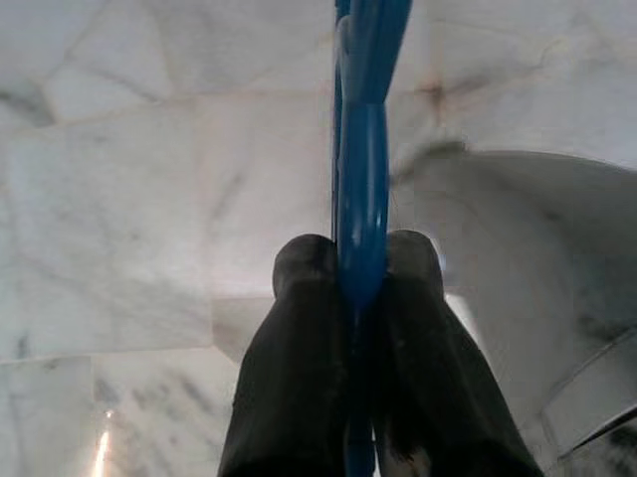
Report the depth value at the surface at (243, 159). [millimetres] 609 millimetres.
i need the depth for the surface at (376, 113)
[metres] 0.069 metres.
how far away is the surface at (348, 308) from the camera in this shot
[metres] 0.075 metres.
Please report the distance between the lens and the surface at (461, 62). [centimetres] 56.3 centimetres.
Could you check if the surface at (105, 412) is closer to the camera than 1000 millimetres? Yes.
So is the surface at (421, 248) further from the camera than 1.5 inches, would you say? Yes.
